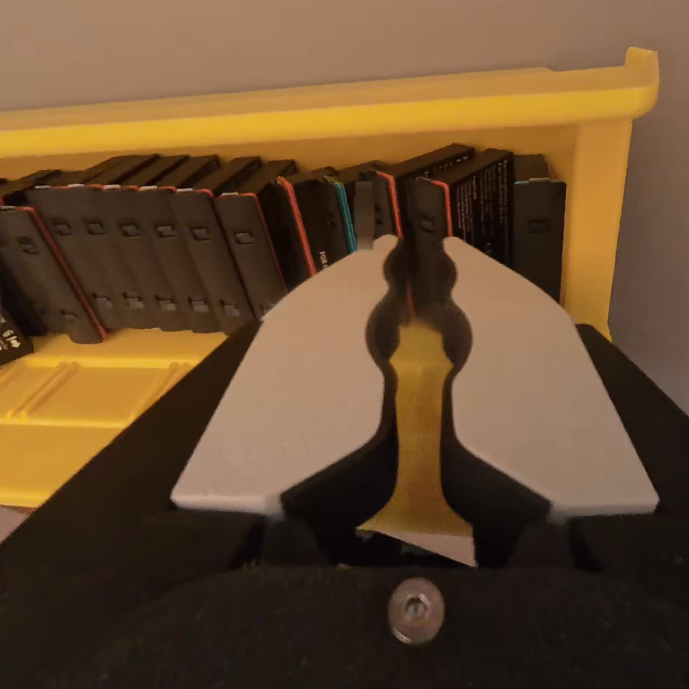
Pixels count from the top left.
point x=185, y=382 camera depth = 0.087 m
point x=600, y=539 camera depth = 0.059 m
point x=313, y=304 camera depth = 0.101 m
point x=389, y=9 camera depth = 0.139 m
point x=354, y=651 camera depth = 0.051 m
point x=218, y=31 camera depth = 0.159 m
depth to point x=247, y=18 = 0.154 m
